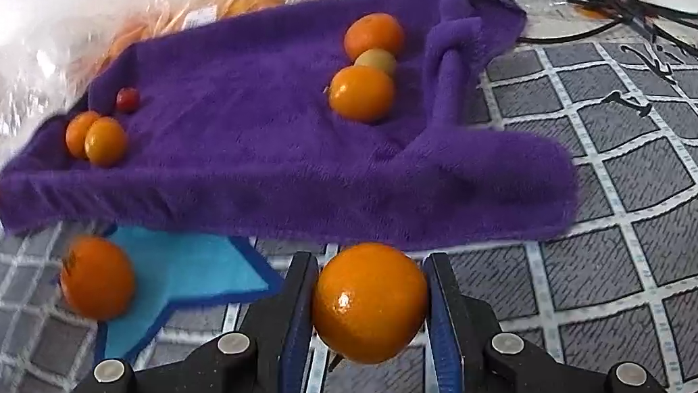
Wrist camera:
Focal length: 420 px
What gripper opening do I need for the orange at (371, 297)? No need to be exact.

Approx. 3 centimetres

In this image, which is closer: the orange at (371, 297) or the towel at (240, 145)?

The orange

